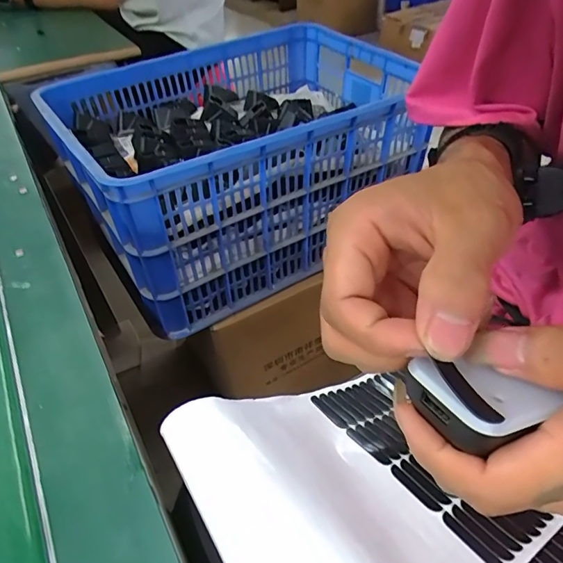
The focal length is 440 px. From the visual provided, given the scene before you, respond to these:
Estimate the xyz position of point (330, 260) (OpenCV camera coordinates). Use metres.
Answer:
(0.021, -0.009, 0.185)

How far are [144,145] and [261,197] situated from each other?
230 mm

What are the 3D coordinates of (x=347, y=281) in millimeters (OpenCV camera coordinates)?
(26, 0, 175)

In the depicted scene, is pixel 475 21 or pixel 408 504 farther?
pixel 475 21

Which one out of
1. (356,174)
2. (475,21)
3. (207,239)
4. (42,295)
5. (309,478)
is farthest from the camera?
(356,174)

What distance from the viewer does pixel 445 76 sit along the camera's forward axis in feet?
1.131

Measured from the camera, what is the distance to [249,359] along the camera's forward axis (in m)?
0.852

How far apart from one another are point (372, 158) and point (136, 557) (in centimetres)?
67.3

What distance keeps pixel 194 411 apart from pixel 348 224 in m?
0.159

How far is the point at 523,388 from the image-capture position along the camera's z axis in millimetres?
158

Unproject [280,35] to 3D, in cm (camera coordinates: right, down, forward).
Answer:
(-0.2, -50.7, 90.6)

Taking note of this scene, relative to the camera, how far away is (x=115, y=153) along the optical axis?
0.749 metres

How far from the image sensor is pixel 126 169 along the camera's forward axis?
0.731 metres

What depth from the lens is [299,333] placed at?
86.9 cm

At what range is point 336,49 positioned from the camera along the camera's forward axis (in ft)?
3.012

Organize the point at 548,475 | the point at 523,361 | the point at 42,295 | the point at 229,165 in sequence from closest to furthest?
the point at 548,475 → the point at 523,361 → the point at 42,295 → the point at 229,165

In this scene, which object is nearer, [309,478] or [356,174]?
[309,478]

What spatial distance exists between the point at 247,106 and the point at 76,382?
27.93 inches

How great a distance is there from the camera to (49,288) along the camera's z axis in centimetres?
35.7

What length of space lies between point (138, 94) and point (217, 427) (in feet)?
2.452

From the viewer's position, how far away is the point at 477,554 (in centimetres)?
23.7

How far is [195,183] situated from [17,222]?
218 mm

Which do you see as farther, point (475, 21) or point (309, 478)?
point (475, 21)
